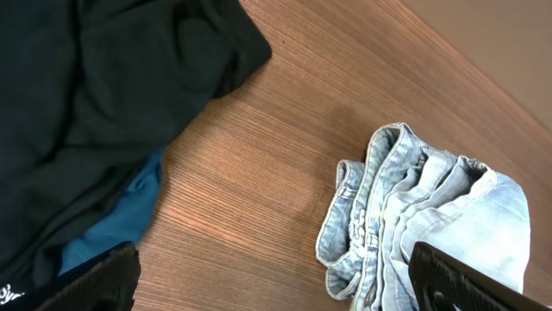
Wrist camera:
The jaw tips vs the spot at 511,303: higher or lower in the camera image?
higher
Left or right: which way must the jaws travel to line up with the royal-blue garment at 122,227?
left
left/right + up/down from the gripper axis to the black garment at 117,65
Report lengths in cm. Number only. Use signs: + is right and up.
-10.7, 4.5
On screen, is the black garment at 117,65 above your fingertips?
yes
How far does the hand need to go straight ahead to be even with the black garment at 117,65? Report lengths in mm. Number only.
124
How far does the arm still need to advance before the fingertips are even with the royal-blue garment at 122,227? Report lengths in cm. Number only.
10.0
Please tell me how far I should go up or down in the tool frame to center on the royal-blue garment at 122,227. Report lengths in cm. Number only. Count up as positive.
-7.4
